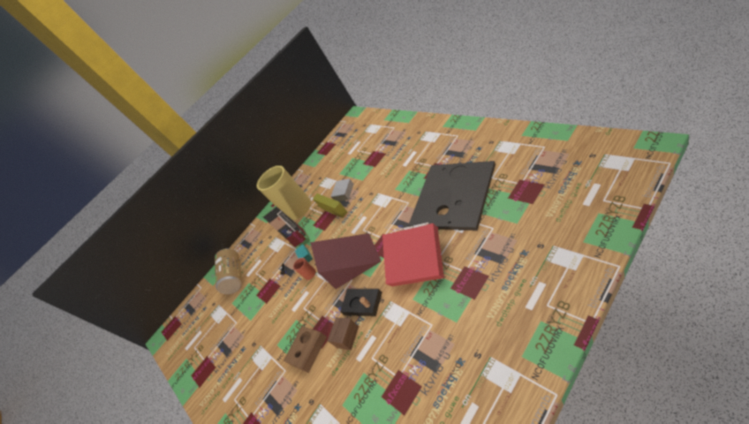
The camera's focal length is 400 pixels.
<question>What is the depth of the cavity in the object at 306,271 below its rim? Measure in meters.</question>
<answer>0.04</answer>
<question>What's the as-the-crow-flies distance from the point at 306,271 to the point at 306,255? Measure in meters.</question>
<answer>0.06</answer>
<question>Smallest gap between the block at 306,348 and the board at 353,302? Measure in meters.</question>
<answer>0.06</answer>
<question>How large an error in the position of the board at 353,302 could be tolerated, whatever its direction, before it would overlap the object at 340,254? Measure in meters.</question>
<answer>0.03</answer>
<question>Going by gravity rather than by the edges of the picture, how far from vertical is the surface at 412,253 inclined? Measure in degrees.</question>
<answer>71</answer>
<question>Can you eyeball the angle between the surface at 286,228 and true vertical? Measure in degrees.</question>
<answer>0</answer>
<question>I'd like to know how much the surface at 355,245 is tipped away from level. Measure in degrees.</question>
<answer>31</answer>
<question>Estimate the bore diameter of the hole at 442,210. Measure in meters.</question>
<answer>0.03</answer>
